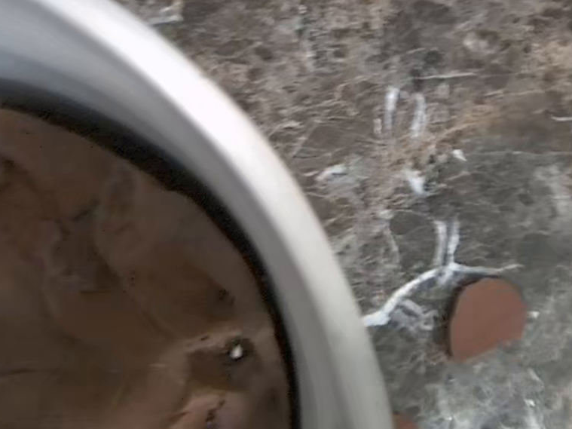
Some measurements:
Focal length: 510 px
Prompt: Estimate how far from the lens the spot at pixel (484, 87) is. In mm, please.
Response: Around 280mm.

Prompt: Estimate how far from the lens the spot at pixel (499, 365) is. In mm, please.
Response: Around 266mm.

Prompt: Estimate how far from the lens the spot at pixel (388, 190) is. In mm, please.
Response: Around 269mm.

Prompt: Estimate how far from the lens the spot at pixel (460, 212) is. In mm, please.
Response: Around 271mm.

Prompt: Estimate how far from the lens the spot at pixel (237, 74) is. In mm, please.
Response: Around 266mm.

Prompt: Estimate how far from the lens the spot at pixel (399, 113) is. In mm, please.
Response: Around 273mm.

